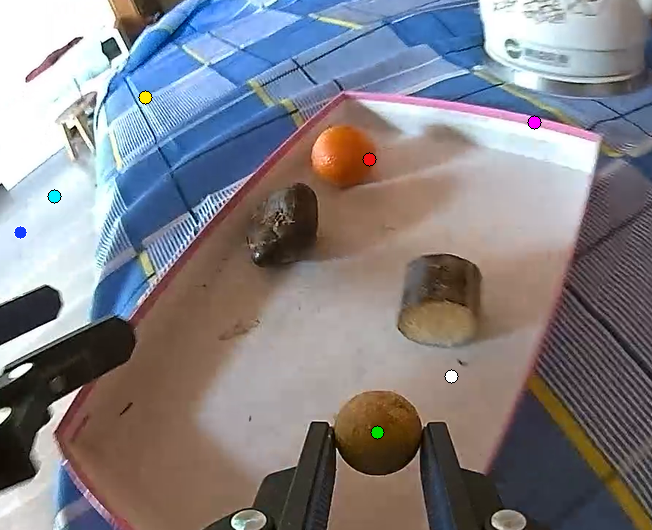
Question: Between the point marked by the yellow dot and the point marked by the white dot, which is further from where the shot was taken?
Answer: point marked by the yellow dot

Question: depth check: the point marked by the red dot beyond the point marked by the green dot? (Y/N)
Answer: Y

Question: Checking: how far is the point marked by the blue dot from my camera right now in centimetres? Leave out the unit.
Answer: 164.7

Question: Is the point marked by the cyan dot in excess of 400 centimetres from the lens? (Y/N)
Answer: N

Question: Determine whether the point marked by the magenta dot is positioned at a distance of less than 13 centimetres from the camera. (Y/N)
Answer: N

